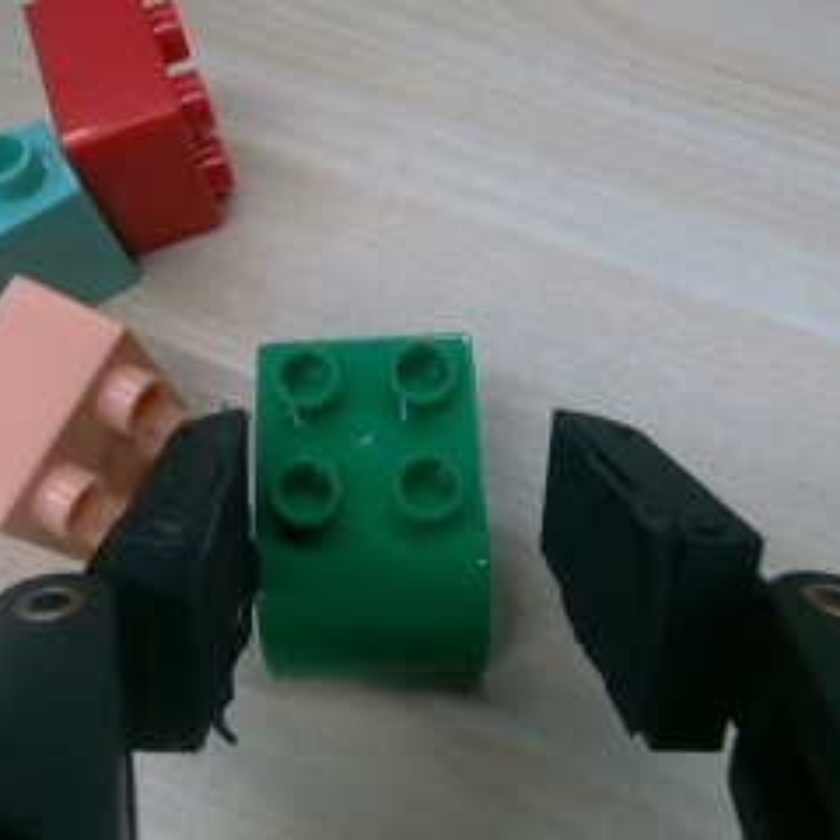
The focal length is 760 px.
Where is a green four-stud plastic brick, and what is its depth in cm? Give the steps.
Pixel: (376, 509)
Edge pixels: (258, 520), (485, 509)
Apparent span = √((485 − 258)² + (520 − 509)²) = 227 px
Real span ≈ 2.6 cm
Depth = focal length × real span / apparent span = 760 × 2.6 / 227 = 8.7 cm
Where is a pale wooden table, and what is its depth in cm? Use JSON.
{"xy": [820, 211], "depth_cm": 13.5}
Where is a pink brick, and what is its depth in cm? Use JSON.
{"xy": [29, 428], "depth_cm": 9.9}
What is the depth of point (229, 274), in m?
0.14
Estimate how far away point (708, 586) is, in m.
0.07
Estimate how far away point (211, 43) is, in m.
0.16
